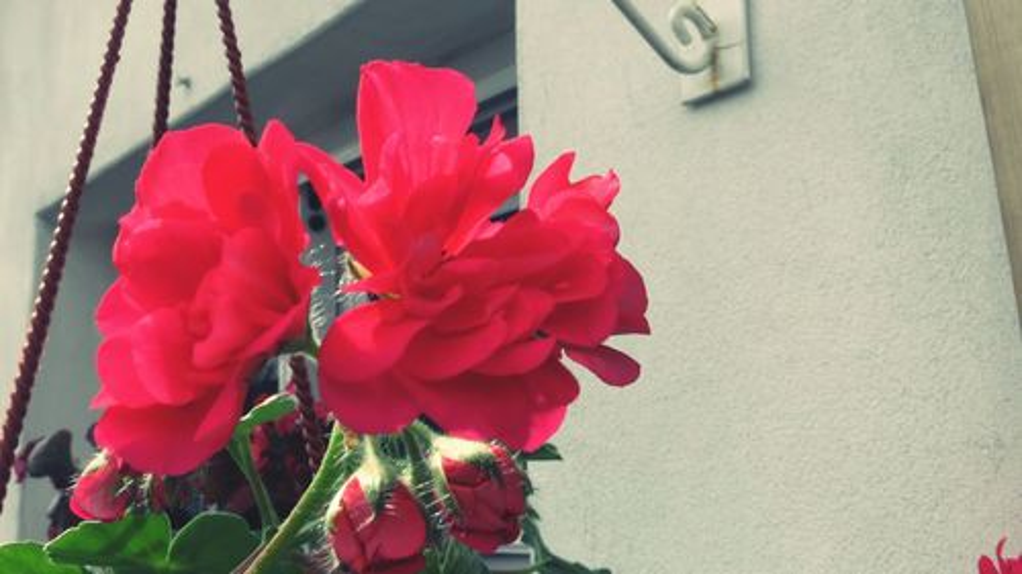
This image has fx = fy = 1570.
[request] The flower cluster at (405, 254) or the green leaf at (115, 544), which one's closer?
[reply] flower cluster
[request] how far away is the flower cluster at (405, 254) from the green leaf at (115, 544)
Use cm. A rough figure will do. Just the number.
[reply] 10
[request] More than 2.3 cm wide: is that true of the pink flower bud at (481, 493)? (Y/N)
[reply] N
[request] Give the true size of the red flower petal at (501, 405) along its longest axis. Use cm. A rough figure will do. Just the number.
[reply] 2
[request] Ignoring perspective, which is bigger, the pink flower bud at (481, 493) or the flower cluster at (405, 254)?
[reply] flower cluster
